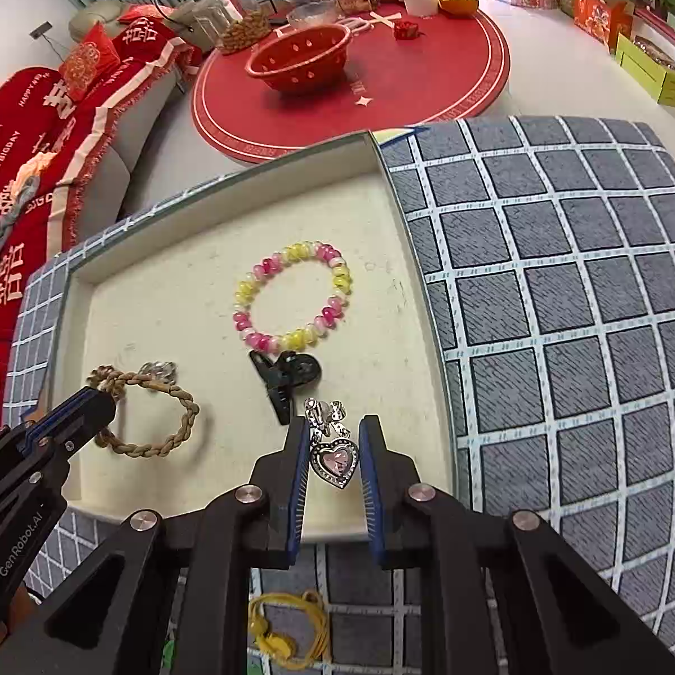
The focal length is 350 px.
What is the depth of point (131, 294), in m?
0.251
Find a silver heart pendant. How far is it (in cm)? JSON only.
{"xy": [336, 461], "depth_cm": 11.8}
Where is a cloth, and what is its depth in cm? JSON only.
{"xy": [567, 294], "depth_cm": 15.1}
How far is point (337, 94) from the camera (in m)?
0.431
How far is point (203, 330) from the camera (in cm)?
21.1
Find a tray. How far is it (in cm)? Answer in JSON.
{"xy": [398, 351], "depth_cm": 17.1}
